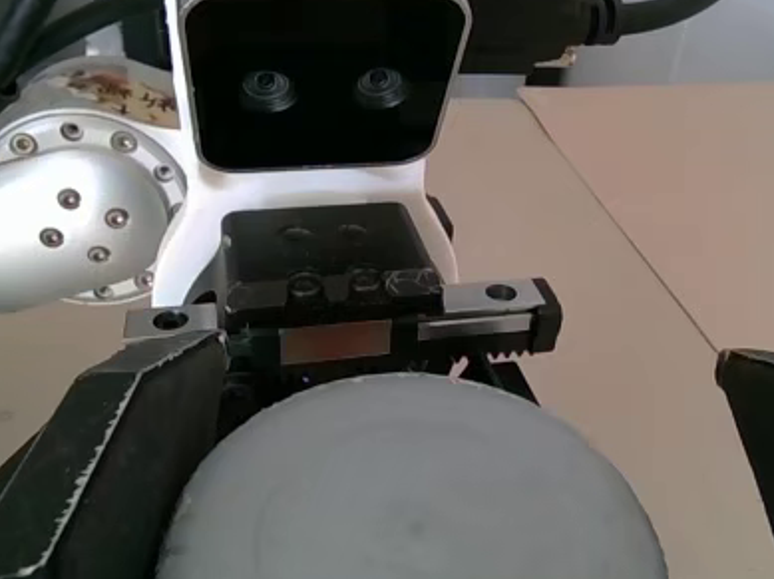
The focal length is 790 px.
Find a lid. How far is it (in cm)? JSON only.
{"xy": [412, 558], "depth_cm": 7.2}
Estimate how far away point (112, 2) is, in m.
0.155
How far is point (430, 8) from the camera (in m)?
0.113
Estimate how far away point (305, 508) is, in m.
0.074
